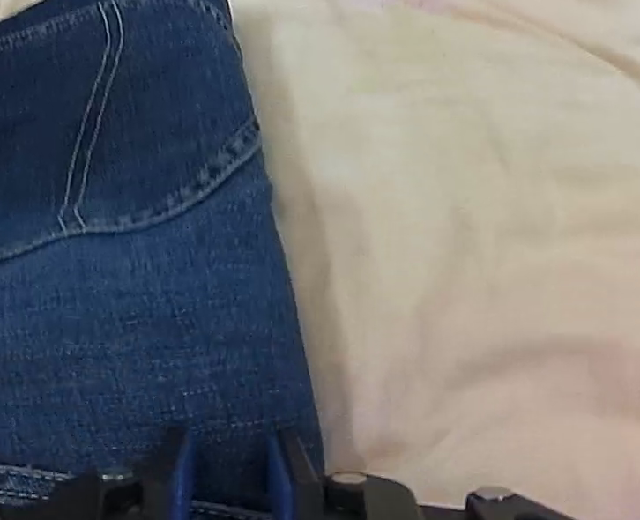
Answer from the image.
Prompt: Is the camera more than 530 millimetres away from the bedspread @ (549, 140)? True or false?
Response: false

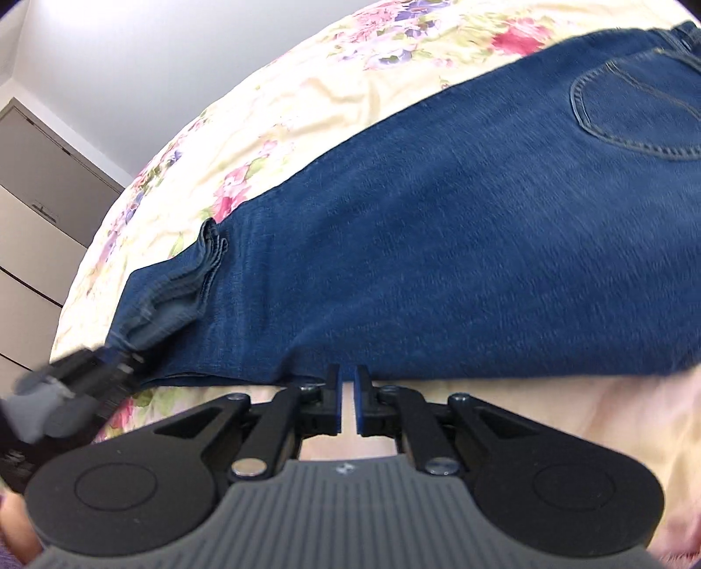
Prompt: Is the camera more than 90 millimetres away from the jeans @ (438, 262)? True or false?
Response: true

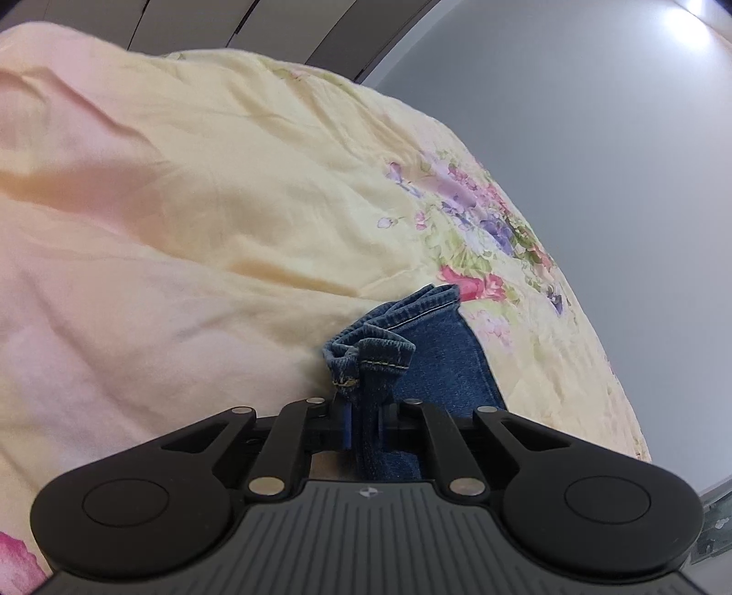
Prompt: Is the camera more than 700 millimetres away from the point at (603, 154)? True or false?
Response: true

